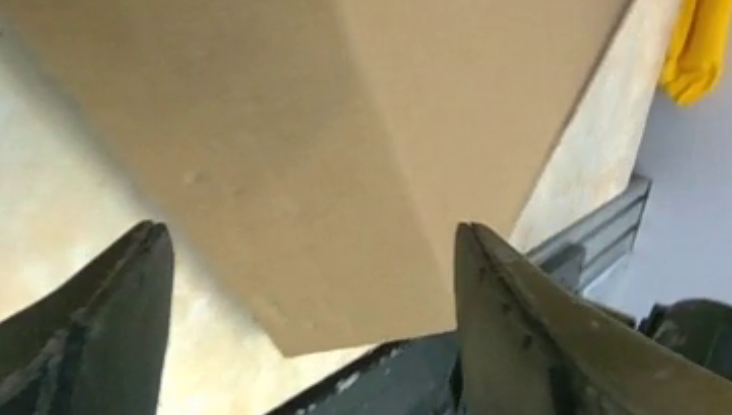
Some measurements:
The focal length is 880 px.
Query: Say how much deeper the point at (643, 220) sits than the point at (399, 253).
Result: The depth of the point at (643, 220) minus the depth of the point at (399, 253) comes out to 623 mm.
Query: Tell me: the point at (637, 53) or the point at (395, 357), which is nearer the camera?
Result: For the point at (637, 53) versus the point at (395, 357), closer to the camera is the point at (395, 357).
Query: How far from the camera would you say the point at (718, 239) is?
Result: From where the picture was taken, the point at (718, 239) is about 825 mm away.
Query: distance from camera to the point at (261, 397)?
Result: The estimated depth of the point at (261, 397) from the camera is 322 mm.
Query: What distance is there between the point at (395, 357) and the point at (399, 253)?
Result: The direct distance between the point at (395, 357) and the point at (399, 253) works out to 191 mm.
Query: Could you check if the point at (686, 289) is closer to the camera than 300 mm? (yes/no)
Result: no
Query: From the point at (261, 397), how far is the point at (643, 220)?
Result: As the crow flies, the point at (261, 397) to the point at (643, 220) is 615 mm.
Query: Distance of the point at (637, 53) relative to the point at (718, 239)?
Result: Between the point at (718, 239) and the point at (637, 53), the distance is 256 mm.
